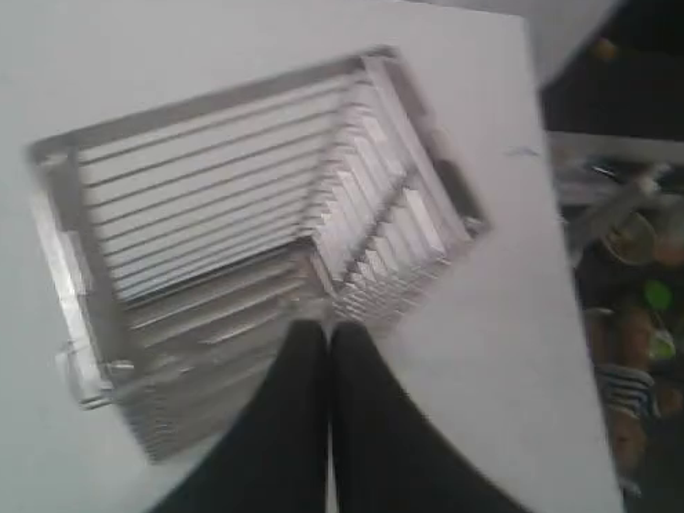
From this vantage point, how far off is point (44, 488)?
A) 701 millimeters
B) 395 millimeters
B
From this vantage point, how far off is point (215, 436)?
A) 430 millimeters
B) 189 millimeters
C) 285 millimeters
A
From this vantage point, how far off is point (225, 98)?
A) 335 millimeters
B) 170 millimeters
A
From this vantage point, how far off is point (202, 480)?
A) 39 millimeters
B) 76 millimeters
B
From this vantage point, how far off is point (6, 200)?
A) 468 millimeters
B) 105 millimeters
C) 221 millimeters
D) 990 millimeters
A
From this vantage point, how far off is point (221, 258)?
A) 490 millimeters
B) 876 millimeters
A
